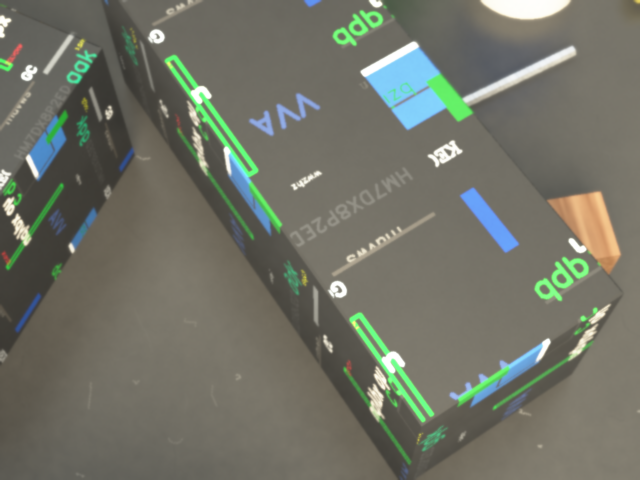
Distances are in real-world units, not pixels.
The vector from the spot at pixel column 470, row 393 to the spot at pixel column 605, row 177 has a length of 14.5 cm.
Measured from the camera, the spot at pixel column 479, row 175 is 33.2 cm away.
From the lens, the spot at pixel column 241, row 251 is about 40.1 cm away.
From the viewpoint of this photo, the spot at pixel column 605, row 177 is 41.6 cm away.
The distance separating the spot at pixel column 119, row 138 and the spot at pixel column 479, row 175 is roughly 13.7 cm.
From where the picture was taken, the spot at pixel column 419, row 62 is about 34.9 cm away.
distance from the spot at pixel column 419, row 62 to the spot at pixel column 241, row 251 is roughly 9.9 cm
From the camera's viewpoint, the farther of the spot at pixel column 119, row 138 and the spot at pixel column 392, row 367 is the spot at pixel column 119, row 138.
